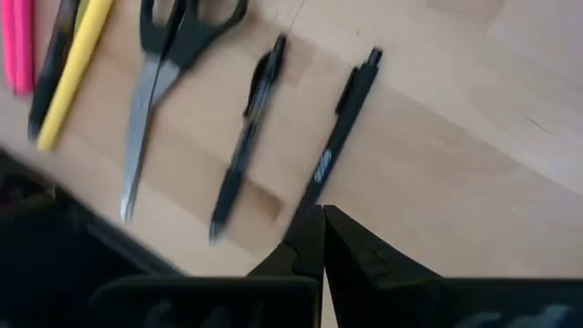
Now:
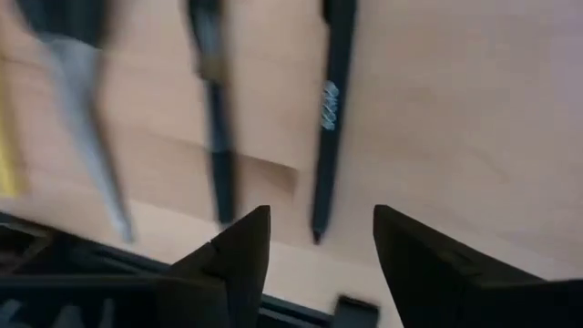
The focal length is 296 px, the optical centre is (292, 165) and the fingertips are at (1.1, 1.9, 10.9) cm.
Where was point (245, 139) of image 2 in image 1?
[255, 169]
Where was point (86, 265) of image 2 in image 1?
[76, 230]
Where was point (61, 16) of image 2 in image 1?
[169, 46]
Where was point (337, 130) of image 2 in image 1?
[321, 185]
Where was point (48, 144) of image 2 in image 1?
[100, 118]
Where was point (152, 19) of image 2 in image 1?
[228, 70]
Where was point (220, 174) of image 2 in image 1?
[229, 187]
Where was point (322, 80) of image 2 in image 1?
[323, 148]
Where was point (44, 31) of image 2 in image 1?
[149, 49]
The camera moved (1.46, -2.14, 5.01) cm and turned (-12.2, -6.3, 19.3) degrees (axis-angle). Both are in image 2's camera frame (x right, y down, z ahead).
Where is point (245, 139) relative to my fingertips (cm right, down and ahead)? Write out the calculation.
Same point in image 1: (255, 169)
Lens distortion: small
Corrected for the turn = (255, 169) rotated by (12.2, 6.3, -19.3) degrees = (280, 113)
Parallax in x = 280 - 245 = 35 px
Pixels from centre = 280 - 292 = -12 px
Depth = (focal length · move right - pixels from centre · move ahead) / parallax = (296 · 1.46 - (-12) · 5.01) / 35 = (432.16 - (-60.12)) / 35 = 492.28 / 35 = 14.1 cm
Right of the camera = (x - centre x) · depth / focal length = (245 - 292) · 14.1 / 296 = -2.2 cm
Down from the camera = (y - centre y) · depth / focal length = (139 - 165) · 14.1 / 296 = -1.2 cm
From the fingertips = (right, down, depth) - fingertips = (-2.2, -1.2, 14.1) - (1.1, 1.9, 10.9) = (-3.3, -3.1, 3.2) cm
Would closing now pinch that exact spot? no
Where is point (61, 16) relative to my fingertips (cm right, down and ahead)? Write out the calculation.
Same point in image 1: (169, 46)
Lens distortion: small
Corrected for the turn = (169, 46) rotated by (12.2, 6.3, -19.3) degrees = (151, 21)
Parallax in x = 151 - 61 = 90 px
Pixels from centre = 151 - 292 = -141 px
Depth = (focal length · move right - pixels from centre · move ahead) / parallax = (296 · 1.46 - (-141) · 5.01) / 90 = (432.16 - (-706.41)) / 90 = 1138.57 / 90 = 12.7 cm
Right of the camera ≈ -10.1 cm
Down from the camera ≈ -6.5 cm
From the fingertips = (right, down, depth) - fingertips = (-10.1, -6.5, 12.7) - (1.1, 1.9, 10.9) = (-11.2, -8.4, 1.8) cm
Would closing now pinch that exact spot? no
